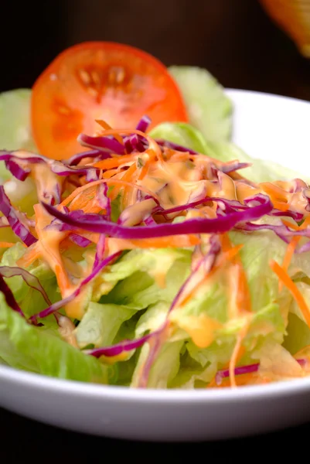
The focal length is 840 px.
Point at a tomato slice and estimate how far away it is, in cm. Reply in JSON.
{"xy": [99, 94], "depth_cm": 37.0}
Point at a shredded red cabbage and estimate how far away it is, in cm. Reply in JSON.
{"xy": [161, 228], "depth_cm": 25.8}
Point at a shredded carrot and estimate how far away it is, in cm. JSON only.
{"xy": [107, 182], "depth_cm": 28.1}
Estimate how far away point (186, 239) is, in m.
0.26
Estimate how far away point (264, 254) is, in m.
0.27
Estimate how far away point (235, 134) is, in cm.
38.0
